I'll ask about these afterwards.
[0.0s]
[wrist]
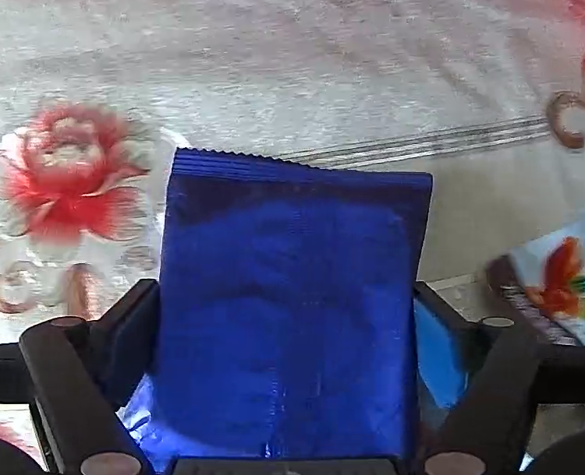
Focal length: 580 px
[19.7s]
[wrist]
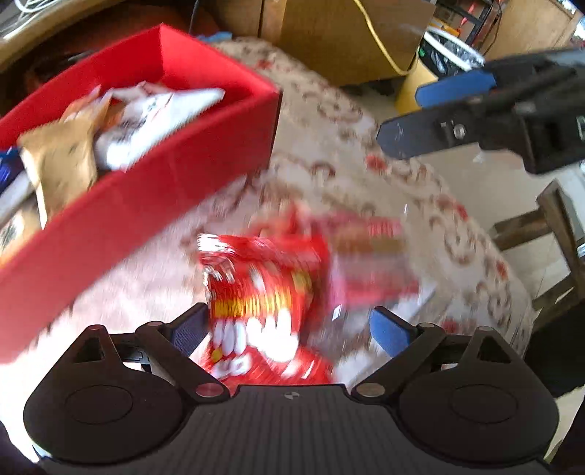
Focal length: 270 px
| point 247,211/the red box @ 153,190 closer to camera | The red box @ 153,190 |
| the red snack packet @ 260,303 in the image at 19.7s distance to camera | 14.2 cm |
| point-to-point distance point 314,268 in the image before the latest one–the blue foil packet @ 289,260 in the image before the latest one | 0.7 cm |
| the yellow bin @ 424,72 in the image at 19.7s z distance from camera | 52.6 cm |
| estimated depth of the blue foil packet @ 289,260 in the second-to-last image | 14.6 cm |
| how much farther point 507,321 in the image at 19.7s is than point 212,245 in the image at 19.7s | 4.0 cm |
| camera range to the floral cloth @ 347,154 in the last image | 21.9 cm |
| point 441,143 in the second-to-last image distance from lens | 18.6 cm |
